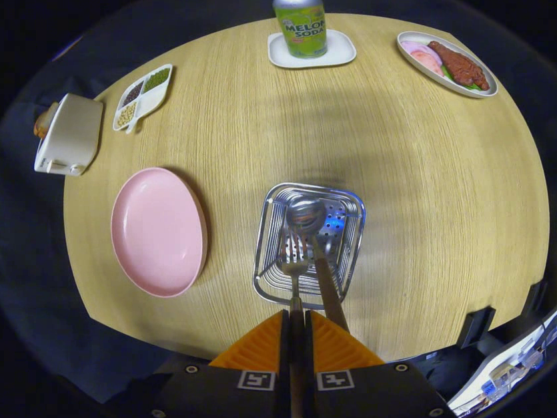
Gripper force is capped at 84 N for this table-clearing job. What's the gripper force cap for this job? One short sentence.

The gripper force is capped at 84 N.

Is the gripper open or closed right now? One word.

Closed

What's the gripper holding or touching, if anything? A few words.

the handle of a fork

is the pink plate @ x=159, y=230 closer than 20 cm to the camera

No

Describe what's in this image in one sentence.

A gripper with orange fingers reaches over a light wood table set with a metal tray of cutlery, a pink plate, a soda can on a white dish, a plate of food, a divided dish and a white toaster.

